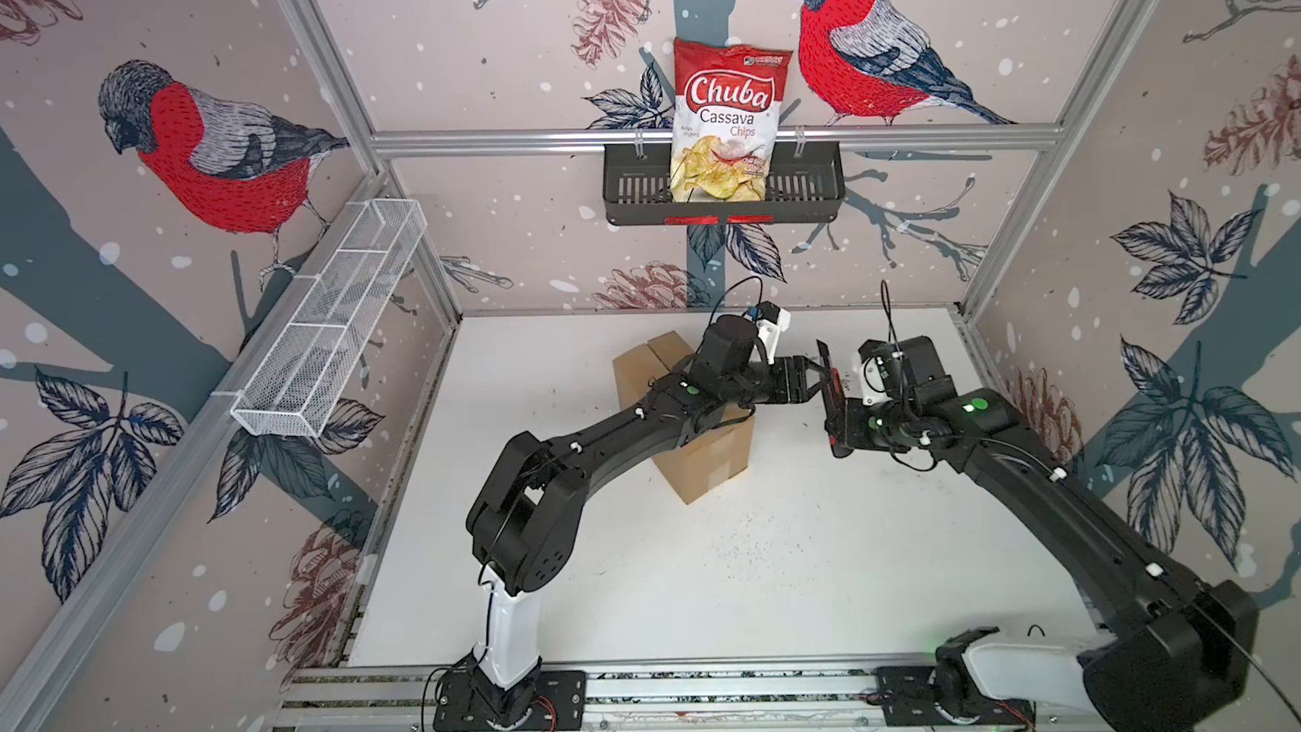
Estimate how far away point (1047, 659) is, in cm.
53.0
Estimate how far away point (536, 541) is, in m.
0.49
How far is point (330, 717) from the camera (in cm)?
74.2
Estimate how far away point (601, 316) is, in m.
1.27
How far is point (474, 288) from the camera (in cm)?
122.7
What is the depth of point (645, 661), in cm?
77.5
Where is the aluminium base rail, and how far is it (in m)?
(741, 722), 0.733 m
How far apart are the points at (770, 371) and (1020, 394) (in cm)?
66.3
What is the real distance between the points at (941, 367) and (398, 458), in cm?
97.2
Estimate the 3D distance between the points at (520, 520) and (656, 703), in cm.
43.8
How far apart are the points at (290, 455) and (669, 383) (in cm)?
57.1
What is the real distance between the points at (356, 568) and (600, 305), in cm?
69.5
